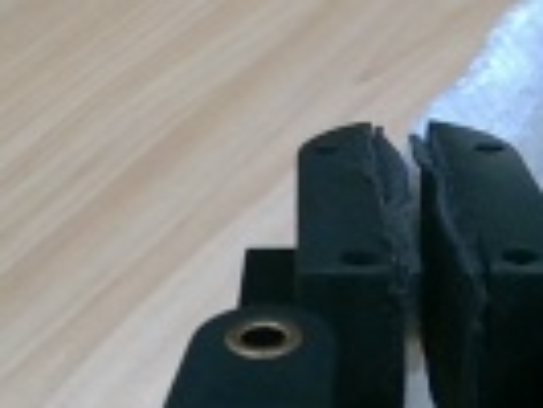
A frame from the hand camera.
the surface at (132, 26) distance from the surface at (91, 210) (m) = 0.093
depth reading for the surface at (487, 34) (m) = 0.324
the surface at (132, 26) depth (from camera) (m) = 0.364
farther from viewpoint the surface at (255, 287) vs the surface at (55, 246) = surface at (55, 246)
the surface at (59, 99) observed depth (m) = 0.345
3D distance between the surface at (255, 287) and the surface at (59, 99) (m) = 0.265
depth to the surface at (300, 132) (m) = 0.312
